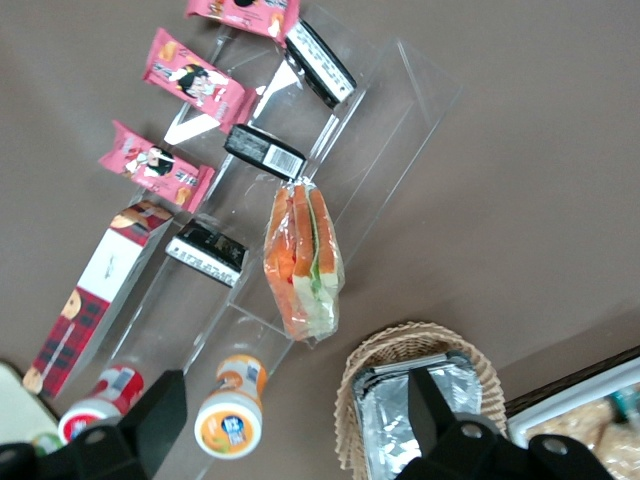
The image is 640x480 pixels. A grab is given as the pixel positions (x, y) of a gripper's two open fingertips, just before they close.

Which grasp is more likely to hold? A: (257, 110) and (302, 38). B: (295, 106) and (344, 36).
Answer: B

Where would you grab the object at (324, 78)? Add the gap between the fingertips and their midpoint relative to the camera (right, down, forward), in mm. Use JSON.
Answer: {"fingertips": [[298, 91], [338, 49]], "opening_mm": 54, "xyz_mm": [-6, -162, 366]}

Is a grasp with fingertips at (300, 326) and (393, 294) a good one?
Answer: No

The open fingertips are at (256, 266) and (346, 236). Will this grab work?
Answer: Yes

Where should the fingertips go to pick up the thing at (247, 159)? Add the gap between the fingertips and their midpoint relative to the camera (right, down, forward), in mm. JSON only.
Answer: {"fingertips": [[251, 261], [348, 232]], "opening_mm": 77, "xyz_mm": [-19, 5, 292]}

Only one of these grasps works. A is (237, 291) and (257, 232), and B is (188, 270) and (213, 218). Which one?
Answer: B

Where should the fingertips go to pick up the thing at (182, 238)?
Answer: [[173, 231], [241, 284]]

